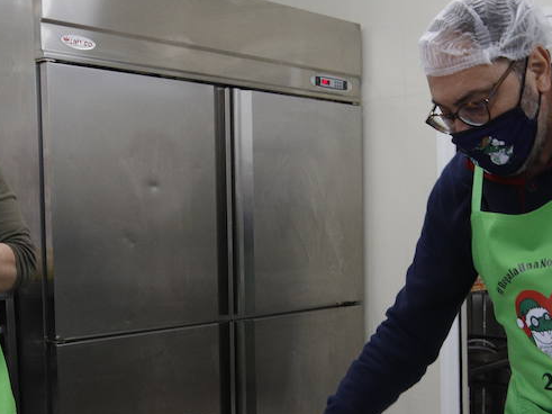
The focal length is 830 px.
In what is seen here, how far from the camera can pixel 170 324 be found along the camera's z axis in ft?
10.6

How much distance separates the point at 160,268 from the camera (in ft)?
10.5

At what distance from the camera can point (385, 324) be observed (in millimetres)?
1652

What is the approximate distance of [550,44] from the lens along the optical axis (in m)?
1.58

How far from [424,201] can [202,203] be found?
107 centimetres

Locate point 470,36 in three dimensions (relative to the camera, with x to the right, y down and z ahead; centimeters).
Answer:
(36, -31, 151)

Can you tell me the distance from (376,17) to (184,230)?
57.6 inches

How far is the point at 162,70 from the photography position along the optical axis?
3.25m

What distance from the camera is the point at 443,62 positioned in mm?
1517

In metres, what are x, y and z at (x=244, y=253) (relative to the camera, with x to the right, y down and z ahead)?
(-0.13, 0.20, 3.50)

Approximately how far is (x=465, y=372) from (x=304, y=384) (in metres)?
0.74

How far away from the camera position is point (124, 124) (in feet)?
10.2

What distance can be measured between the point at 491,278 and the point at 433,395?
7.52 ft

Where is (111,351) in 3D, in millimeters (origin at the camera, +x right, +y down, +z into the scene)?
(-594, 532, 3039)

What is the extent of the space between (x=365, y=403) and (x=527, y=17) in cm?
79

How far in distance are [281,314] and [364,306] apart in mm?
562

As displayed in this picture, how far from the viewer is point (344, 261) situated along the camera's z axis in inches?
155

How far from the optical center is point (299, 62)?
3764mm
